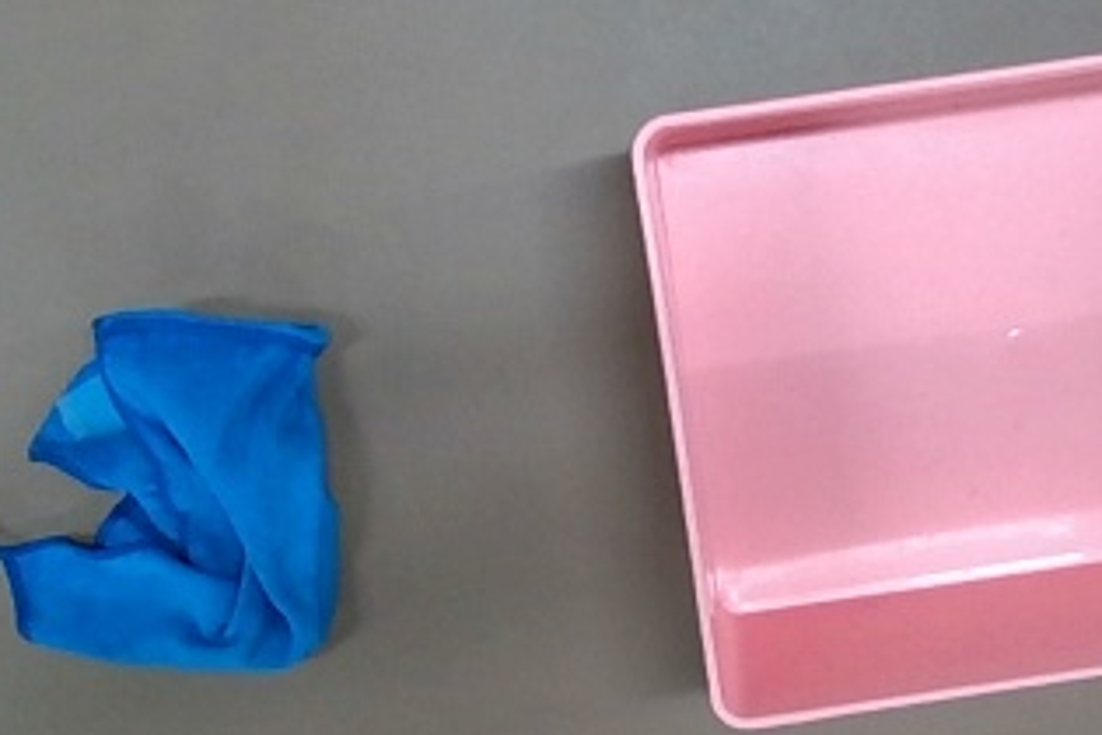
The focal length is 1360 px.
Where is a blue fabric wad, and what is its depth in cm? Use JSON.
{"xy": [194, 418], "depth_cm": 58.2}
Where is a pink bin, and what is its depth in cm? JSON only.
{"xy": [1082, 365], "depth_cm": 61.1}
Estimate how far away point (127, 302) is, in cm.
61.0
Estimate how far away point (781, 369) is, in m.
0.611
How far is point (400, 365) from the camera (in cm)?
61.6
